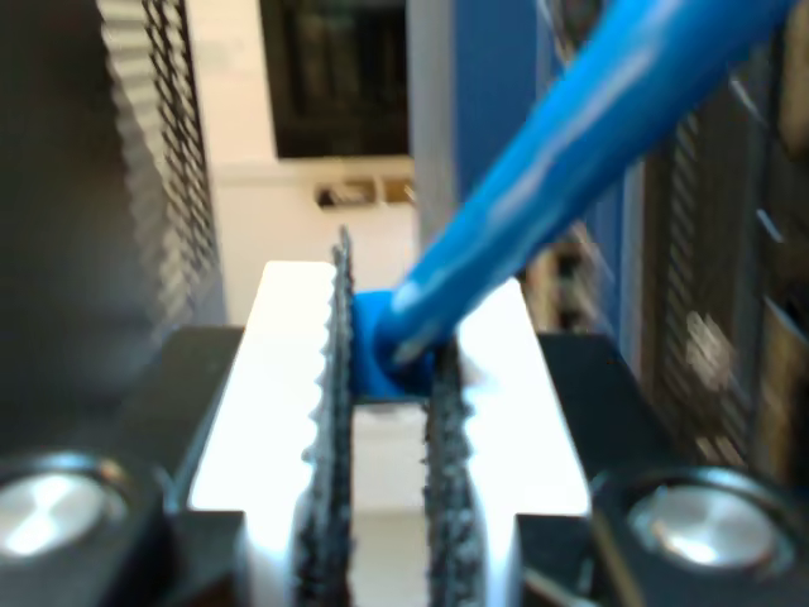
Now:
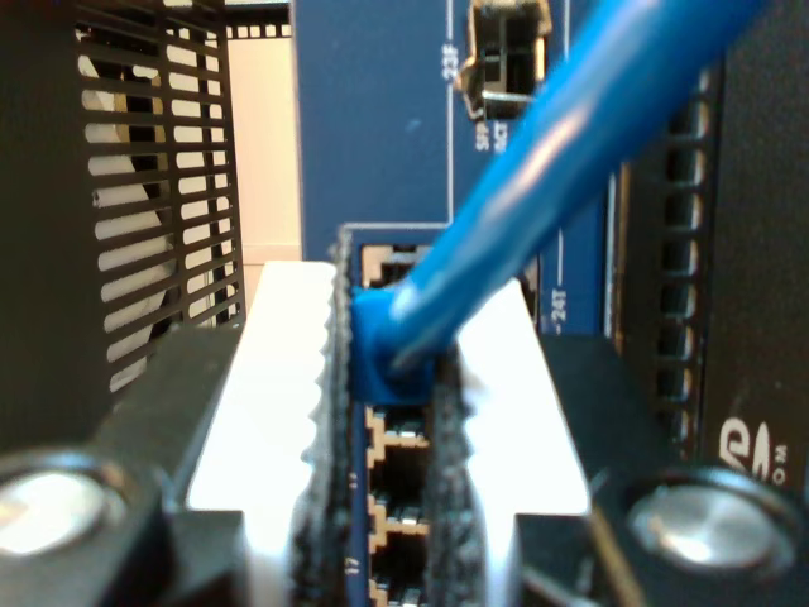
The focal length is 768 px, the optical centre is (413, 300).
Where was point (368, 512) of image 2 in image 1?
hidden
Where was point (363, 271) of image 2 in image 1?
hidden
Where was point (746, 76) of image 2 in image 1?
[716, 151]
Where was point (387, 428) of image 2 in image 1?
hidden
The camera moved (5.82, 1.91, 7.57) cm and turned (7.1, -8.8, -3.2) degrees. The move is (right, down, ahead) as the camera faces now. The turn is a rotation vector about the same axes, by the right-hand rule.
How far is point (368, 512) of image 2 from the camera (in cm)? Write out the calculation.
Same point in image 1: hidden, so can't triangulate
Estimated depth ≈ 12.4 cm
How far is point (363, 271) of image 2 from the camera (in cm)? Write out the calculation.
Same point in image 1: hidden, so can't triangulate
Estimated depth ≈ 11.3 cm
